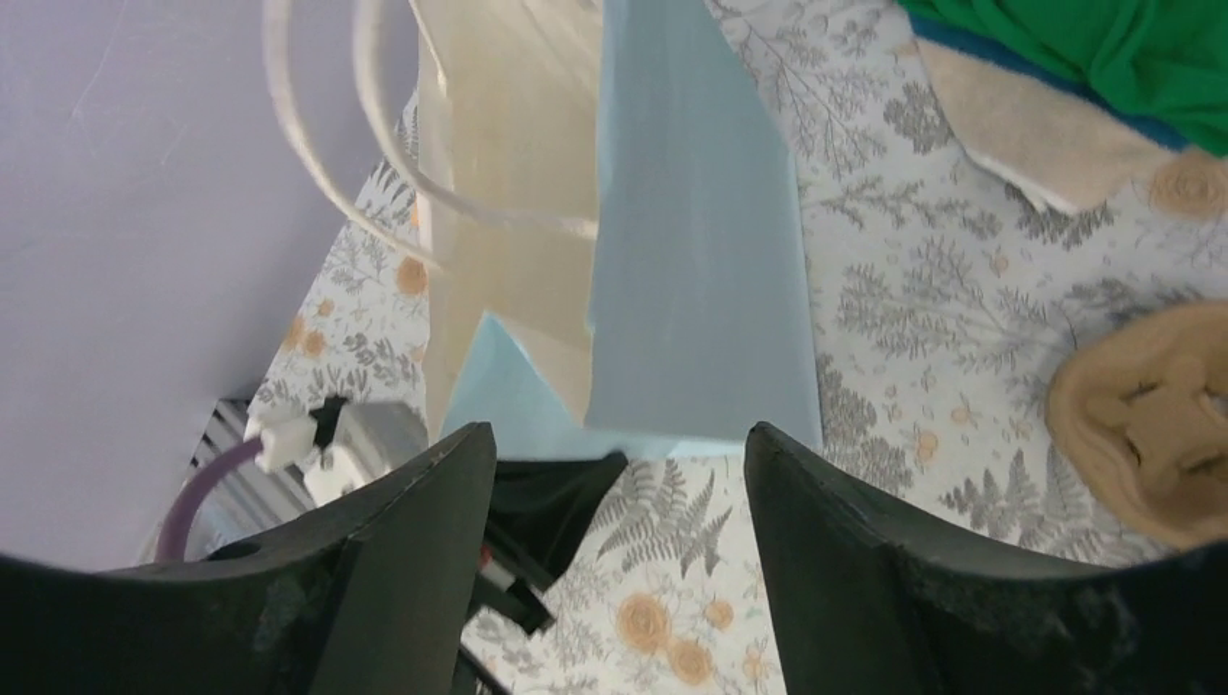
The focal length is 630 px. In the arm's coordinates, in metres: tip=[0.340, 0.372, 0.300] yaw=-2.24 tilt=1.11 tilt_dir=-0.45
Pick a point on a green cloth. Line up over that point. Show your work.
Green cloth: pixel (1140, 49)
Where the gripper would land: (808, 455)
Error right in the picture ≈ 0.181 m
Error up in the picture ≈ 0.189 m
Picture right, in the arm's axes = (cos(yaw), sin(yaw)) = (cos(-2.24), sin(-2.24)) = (-0.620, -0.784)
Picture up, in the arm's axes = (-sin(yaw), cos(yaw)) = (0.784, -0.620)
Move = error right × picture right + error up × picture up = 0.181 × (-0.620, -0.784) + 0.189 × (0.784, -0.620) = (0.036, -0.259) m
Target = tip + move = (0.340, 0.372) + (0.036, -0.259) = (0.376, 0.113) m
Length of the move = √(0.036² + (-0.259)²) = 0.261 m
Lined up already (within 0.02 m)? 0.261 ≥ 0.02, so no
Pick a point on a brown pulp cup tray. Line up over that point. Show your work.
Brown pulp cup tray: pixel (1136, 420)
Where the gripper would land: (808, 455)
Error right in the picture ≈ 0.174 m
Error up in the picture ≈ 0.014 m
Picture right, in the arm's axes = (cos(yaw), sin(yaw)) = (cos(-2.24), sin(-2.24)) = (-0.620, -0.784)
Picture up, in the arm's axes = (-sin(yaw), cos(yaw)) = (0.784, -0.620)
Move = error right × picture right + error up × picture up = 0.174 × (-0.620, -0.784) + 0.014 × (0.784, -0.620) = (-0.097, -0.145) m
Target = tip + move = (0.340, 0.372) + (-0.097, -0.145) = (0.243, 0.227) m
Length of the move = √((-0.097)² + (-0.145)²) = 0.174 m
Lined up already (within 0.02 m)? 0.174 ≥ 0.02, so no
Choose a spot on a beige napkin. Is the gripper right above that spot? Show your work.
Beige napkin: pixel (1034, 133)
Where the gripper would land: (808, 455)
Error right in the picture ≈ 0.143 m
Error up in the picture ≈ 0.177 m
Picture right, in the arm's axes = (cos(yaw), sin(yaw)) = (cos(-2.24), sin(-2.24)) = (-0.620, -0.784)
Picture up, in the arm's axes = (-sin(yaw), cos(yaw)) = (0.784, -0.620)
Move = error right × picture right + error up × picture up = 0.143 × (-0.620, -0.784) + 0.177 × (0.784, -0.620) = (0.050, -0.222) m
Target = tip + move = (0.340, 0.372) + (0.050, -0.222) = (0.390, 0.150) m
Length of the move = √(0.050² + (-0.222)²) = 0.228 m
Lined up (within 0.02 m)? 0.228 ≥ 0.02, so no
